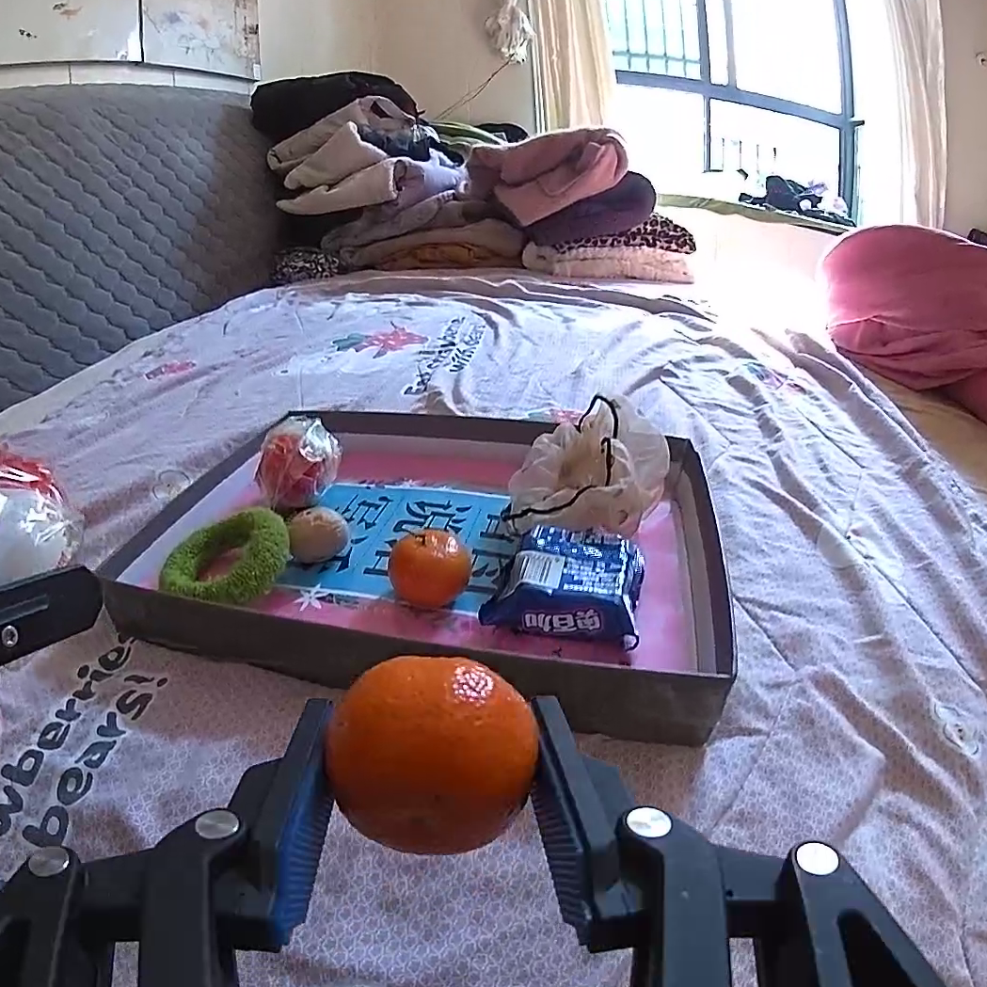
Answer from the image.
Of the orange at (430, 766) and the wrapped red ball at (295, 465), which is smaller once you account for perspective? Return JSON.
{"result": "orange"}

Express, in the camera's frame, the shift needed to bring the orange at (430, 766) to the location of the wrapped red ball at (295, 465): left/right, up/down, forward/back. [millimeters] Count right and up and forward as positive. Return JSON.
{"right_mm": -83, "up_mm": 93, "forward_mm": 245}

The blue snack packet stays where it is. Does the orange at (430, 766) need to move up or down in the image to get there? Return JSON.
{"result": "up"}

The small pale ball at (316, 532) is the target. Which way does the blue snack packet have to move in the image to reach it, right or left? Return JSON.
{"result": "left"}

to bring the small pale ball at (316, 532) to the orange at (430, 766), closer to camera or farther from camera? Return JSON.
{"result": "closer"}

With respect to the camera, is the orange at (430, 766) moved farther or closer when it's brought to the blue snack packet? Return JSON.
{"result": "farther"}

Does the small pale ball at (316, 532) need to move down or up in the image so that it reaches the orange at (430, 766)? Return JSON.
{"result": "down"}

